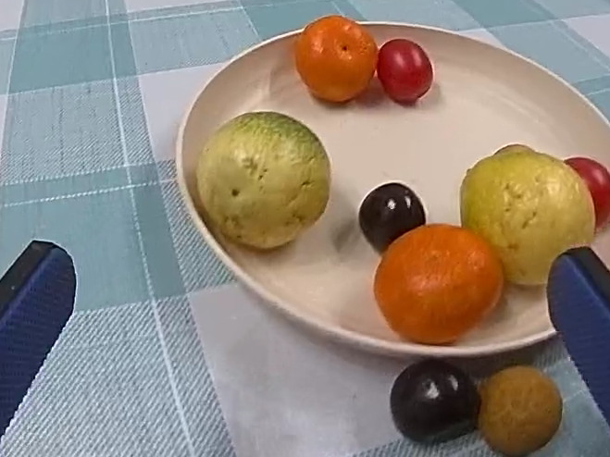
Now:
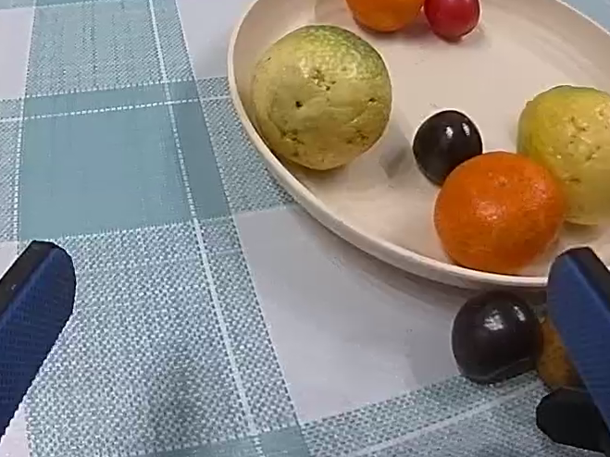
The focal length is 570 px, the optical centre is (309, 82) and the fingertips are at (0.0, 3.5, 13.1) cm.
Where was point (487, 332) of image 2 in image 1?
[422, 400]
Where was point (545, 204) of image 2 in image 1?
[477, 276]
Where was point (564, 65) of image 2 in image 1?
[520, 118]
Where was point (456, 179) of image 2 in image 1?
[391, 254]
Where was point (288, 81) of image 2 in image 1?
[224, 172]
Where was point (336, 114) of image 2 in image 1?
[270, 200]
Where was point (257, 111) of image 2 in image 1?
[200, 199]
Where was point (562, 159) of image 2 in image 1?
[499, 227]
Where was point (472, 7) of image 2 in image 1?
[424, 70]
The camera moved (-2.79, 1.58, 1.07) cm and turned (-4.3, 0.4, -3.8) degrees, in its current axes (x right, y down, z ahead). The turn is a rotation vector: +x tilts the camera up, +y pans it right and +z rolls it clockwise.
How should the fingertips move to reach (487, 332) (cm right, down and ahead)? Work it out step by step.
Match in image 1: (422, 400)
Lens distortion: too large to triangulate
Depth: about 16.4 cm
Right of the camera: about 5.7 cm
Down from the camera: about 8.0 cm
From the fingertips = (right, down, depth) - fingertips = (5.7, 8.0, 16.4) - (0.0, 3.5, 13.1) = (5.7, 4.5, 3.3) cm
Between the fingers? no
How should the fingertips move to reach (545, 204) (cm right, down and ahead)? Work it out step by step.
Match in image 1: (477, 276)
Lens distortion: too large to triangulate
Depth: about 18.5 cm
Right of the camera: about 8.3 cm
Down from the camera: about 4.3 cm
From the fingertips = (right, down, depth) - fingertips = (8.3, 4.3, 18.5) - (0.0, 3.5, 13.1) = (8.3, 0.8, 5.4) cm
Between the fingers? no
